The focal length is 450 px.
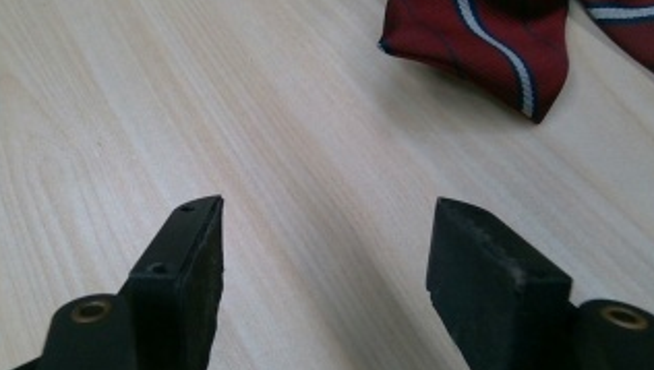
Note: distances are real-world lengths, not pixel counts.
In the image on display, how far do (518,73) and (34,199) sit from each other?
18.0 centimetres

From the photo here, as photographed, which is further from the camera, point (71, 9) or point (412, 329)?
point (71, 9)

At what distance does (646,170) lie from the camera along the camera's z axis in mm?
149

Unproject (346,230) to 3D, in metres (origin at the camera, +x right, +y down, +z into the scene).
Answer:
(0.006, 0.015, 0.153)

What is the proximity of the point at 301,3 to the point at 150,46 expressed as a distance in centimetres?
6.5

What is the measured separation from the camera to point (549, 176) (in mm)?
151

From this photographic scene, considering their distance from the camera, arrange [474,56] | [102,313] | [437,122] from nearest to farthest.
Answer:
[102,313] < [474,56] < [437,122]

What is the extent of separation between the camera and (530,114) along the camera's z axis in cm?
15.1

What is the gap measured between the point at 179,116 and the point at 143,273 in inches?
4.58

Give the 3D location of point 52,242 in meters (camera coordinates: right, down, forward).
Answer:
(-0.105, 0.022, 0.162)

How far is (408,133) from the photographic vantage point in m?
0.16

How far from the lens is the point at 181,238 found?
7.9cm

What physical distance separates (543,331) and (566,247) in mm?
82

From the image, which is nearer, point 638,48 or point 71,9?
point 638,48

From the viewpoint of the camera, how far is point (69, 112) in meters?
0.18

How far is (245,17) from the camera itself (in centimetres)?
18.1

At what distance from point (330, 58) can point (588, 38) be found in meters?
0.09

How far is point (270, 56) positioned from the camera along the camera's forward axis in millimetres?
175

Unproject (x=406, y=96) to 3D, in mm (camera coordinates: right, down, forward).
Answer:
(28, -32, 164)

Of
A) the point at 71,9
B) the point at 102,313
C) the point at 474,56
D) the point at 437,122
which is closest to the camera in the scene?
the point at 102,313

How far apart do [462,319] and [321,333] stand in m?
0.07

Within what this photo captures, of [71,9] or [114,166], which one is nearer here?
[114,166]

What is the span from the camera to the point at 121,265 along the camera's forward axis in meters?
0.16
